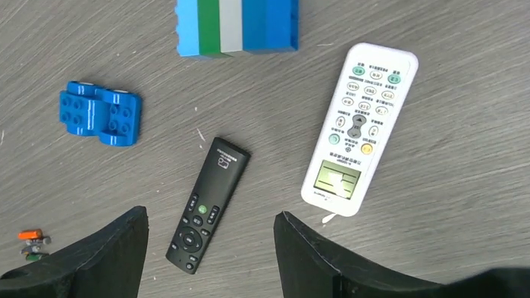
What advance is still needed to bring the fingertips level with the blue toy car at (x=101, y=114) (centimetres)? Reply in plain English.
Roughly 18.4 centimeters ahead of the tips.

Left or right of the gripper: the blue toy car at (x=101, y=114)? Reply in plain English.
Left, judging by the image.

